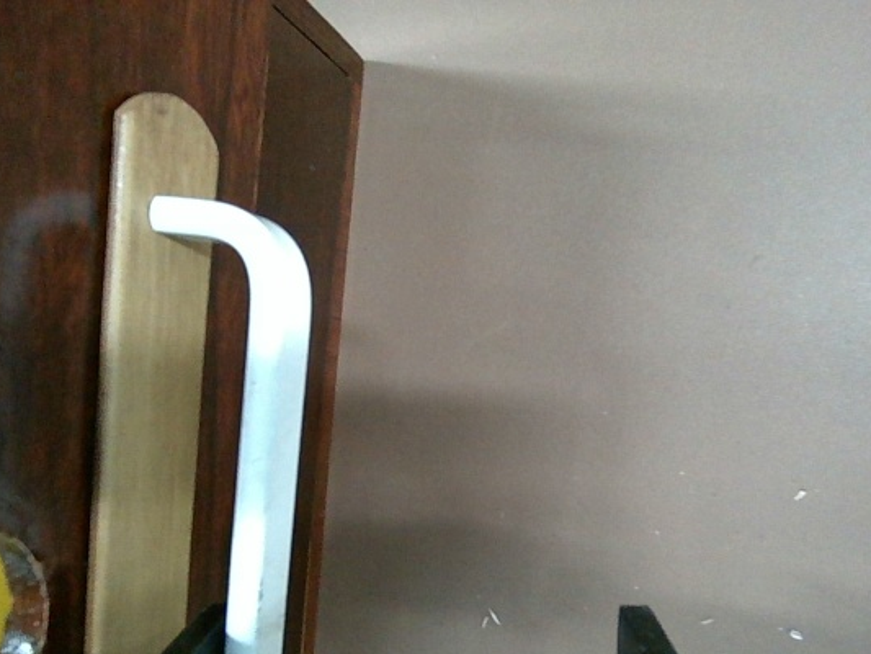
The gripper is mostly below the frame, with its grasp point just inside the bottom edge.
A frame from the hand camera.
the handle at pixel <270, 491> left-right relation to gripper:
left
